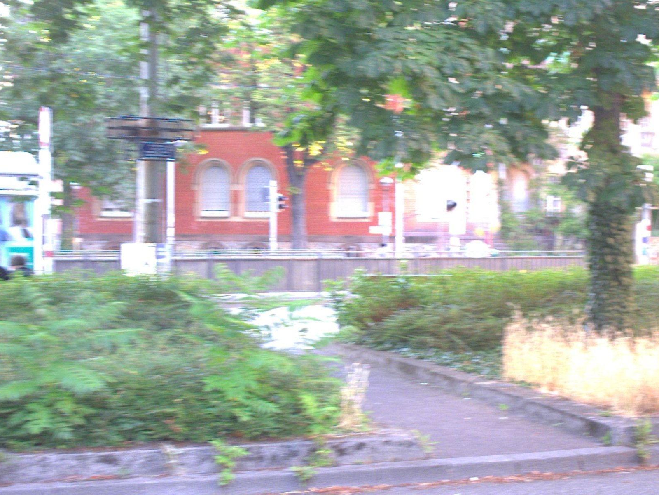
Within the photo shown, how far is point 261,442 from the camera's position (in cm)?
881

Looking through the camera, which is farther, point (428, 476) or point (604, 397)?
point (604, 397)

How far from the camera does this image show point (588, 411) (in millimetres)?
10657

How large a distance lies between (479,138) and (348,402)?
2.58 metres

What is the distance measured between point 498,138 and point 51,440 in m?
4.28

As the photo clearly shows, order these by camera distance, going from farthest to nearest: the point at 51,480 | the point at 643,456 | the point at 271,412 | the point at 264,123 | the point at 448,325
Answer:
the point at 264,123 → the point at 448,325 → the point at 643,456 → the point at 271,412 → the point at 51,480

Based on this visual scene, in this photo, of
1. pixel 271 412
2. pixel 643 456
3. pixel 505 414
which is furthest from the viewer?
pixel 505 414

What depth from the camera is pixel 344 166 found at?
58.6m

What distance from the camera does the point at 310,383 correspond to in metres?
9.11

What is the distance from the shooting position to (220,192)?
210 feet

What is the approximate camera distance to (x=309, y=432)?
903 cm

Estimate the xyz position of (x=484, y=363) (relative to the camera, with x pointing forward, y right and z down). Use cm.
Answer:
(1348, 147, 110)

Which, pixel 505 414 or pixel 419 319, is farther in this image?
pixel 419 319

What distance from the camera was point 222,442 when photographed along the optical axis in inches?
339

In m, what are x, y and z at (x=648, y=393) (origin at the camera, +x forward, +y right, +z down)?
(10.50, 2.36, 1.07)

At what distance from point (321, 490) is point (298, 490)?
0.15m

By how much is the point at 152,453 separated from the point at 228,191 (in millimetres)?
55893

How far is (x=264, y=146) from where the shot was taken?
63410 millimetres

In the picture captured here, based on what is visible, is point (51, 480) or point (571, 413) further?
point (571, 413)

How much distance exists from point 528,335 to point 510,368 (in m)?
0.60

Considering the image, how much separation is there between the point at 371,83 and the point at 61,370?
413 centimetres

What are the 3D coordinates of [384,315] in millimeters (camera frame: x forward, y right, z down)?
(15734, 611, 753)

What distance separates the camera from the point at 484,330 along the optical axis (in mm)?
14496
